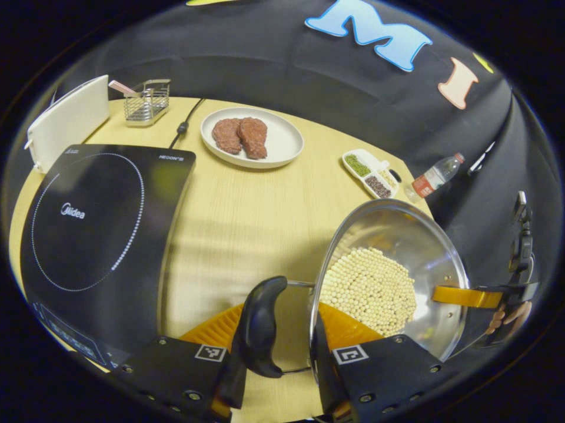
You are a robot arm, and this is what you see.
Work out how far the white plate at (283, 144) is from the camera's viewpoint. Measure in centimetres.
Approx. 39.0 centimetres
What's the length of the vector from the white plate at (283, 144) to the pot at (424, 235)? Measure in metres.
Approx. 0.340 metres
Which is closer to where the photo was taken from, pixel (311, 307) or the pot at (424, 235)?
Pixel (311, 307)
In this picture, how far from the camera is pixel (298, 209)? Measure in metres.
Approx. 0.312 metres
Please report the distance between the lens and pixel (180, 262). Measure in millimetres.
Approx. 196 millimetres
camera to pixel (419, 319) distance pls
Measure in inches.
Approx. 6.8 inches
